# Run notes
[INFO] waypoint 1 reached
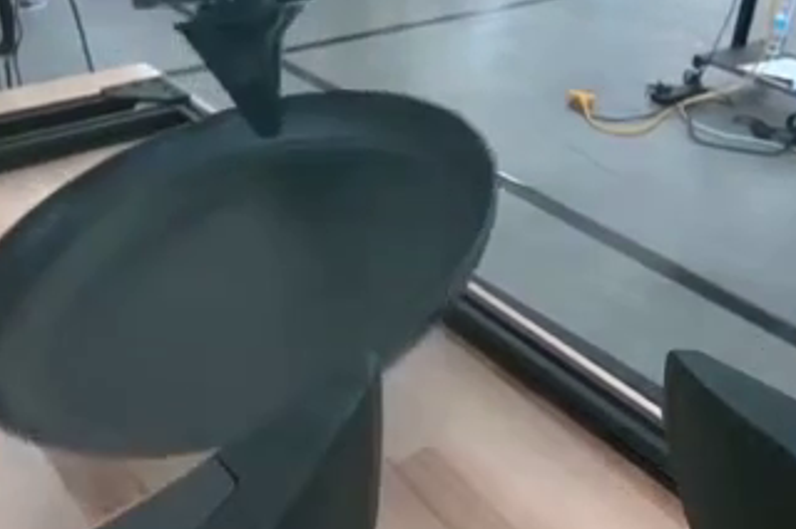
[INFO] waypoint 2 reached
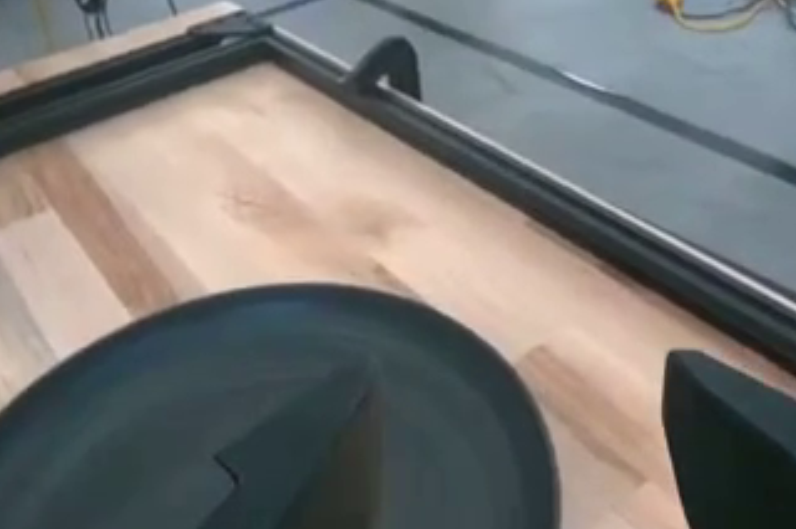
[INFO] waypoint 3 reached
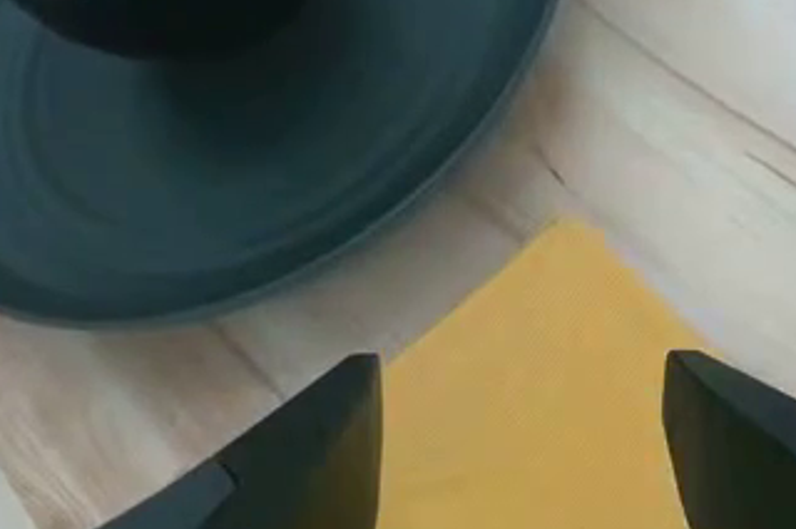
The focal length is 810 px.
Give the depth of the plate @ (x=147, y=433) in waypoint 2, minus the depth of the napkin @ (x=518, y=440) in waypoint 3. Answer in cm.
17.7
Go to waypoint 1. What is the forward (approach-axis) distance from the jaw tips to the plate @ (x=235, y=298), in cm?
25.6
